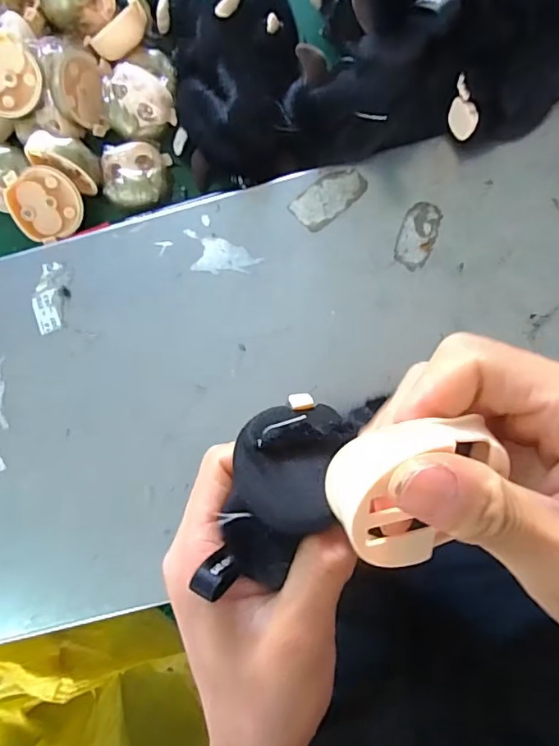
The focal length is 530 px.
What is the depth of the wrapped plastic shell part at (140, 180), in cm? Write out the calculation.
Endpoints: (100, 161), (171, 161)
Physical span ≈ 5.0 cm
Apparent span = 171 - 100 = 71 px
Distance = focal length · physical span / apparent span = 530 · 5.0 / 71 = 37.3 cm
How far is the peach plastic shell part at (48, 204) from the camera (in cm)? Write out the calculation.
Endpoints: (5, 204), (83, 204)
Physical span ≈ 5.4 cm
Apparent span = 83 - 5 = 78 px
Distance = focal length · physical span / apparent span = 530 · 5.4 / 78 = 36.7 cm
